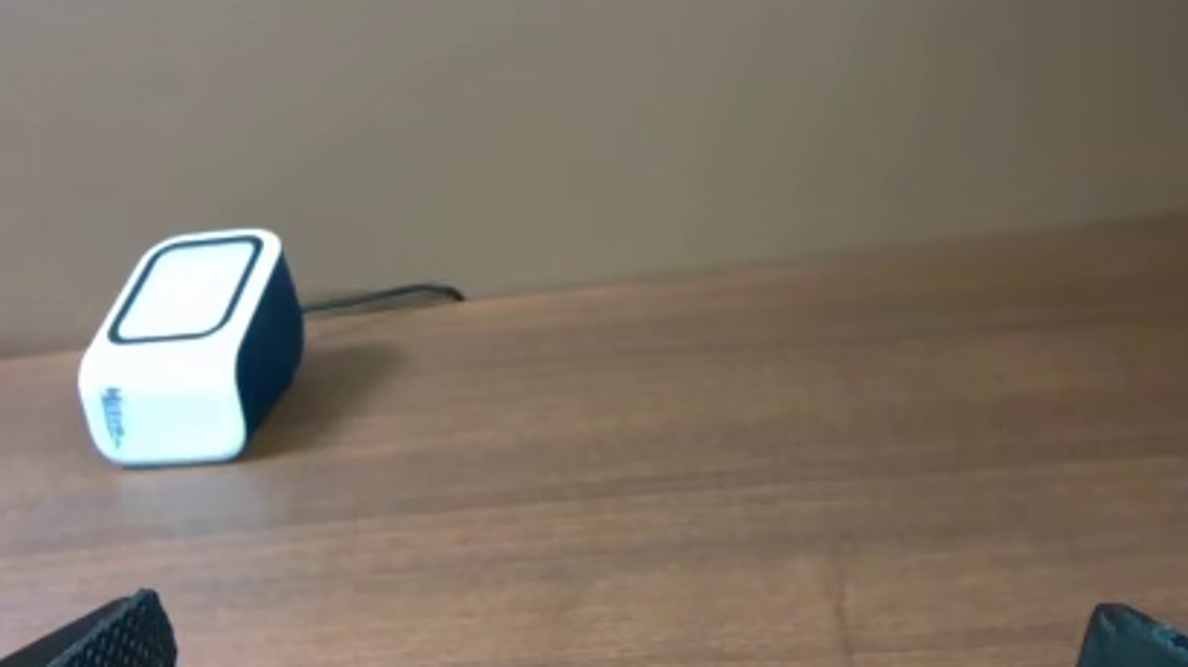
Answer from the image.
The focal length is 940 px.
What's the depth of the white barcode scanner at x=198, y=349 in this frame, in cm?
48.1
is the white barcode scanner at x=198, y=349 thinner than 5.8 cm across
No
